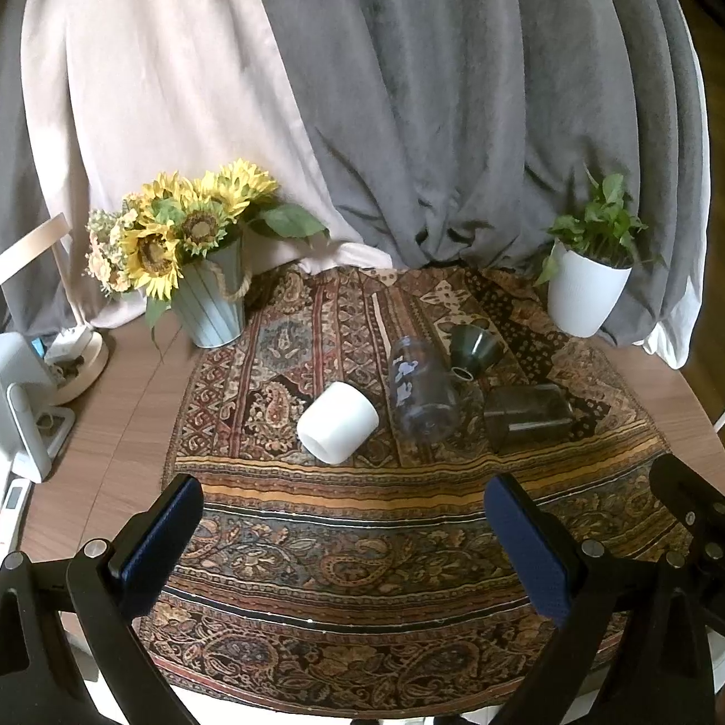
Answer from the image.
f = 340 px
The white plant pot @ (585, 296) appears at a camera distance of 40.0cm.
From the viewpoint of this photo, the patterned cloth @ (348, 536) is 30.2cm away.
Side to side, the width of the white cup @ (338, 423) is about 8.7cm.
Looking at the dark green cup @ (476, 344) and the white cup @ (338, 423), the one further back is the dark green cup.
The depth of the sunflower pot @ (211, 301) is 46.1cm.
